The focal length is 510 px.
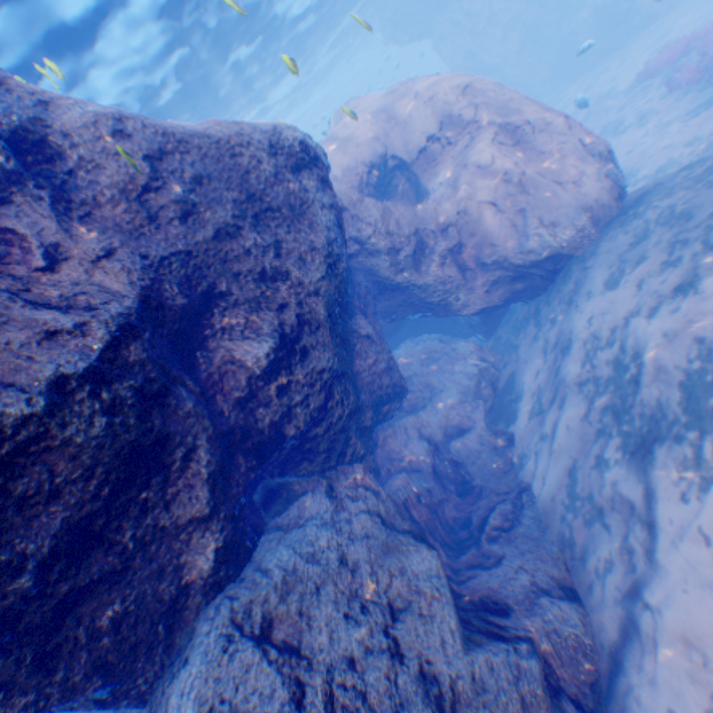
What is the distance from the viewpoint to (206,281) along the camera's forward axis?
217 inches

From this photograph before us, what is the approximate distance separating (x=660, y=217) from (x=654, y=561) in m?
5.27

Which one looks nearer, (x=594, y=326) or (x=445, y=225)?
(x=594, y=326)

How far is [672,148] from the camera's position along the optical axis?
1398 cm

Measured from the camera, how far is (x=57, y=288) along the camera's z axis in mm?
4212

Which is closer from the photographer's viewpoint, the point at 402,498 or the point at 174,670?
the point at 174,670

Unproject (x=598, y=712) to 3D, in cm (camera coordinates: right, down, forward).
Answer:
(227, 332, 538)

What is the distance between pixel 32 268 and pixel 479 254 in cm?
795

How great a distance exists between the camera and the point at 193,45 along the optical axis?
696 inches

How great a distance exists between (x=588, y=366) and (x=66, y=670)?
6915mm

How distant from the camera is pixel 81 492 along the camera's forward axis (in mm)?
3750

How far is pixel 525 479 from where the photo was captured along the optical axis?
827cm

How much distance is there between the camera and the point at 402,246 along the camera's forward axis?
969cm

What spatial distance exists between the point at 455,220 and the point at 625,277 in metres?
3.45

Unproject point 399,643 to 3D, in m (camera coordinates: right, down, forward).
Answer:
(0.36, 2.47, 4.84)

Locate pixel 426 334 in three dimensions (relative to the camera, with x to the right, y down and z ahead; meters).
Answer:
(1.68, -0.58, 12.62)

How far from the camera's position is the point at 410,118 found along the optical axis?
11.5m

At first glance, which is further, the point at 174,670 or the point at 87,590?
the point at 174,670

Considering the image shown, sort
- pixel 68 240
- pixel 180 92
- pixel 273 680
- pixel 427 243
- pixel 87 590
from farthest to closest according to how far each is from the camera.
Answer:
pixel 180 92 > pixel 427 243 > pixel 68 240 > pixel 273 680 > pixel 87 590

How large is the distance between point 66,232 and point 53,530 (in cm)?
262

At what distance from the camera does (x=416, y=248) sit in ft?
32.4

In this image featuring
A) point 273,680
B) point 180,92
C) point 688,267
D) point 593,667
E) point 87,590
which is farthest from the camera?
point 180,92

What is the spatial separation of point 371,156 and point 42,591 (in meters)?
10.5
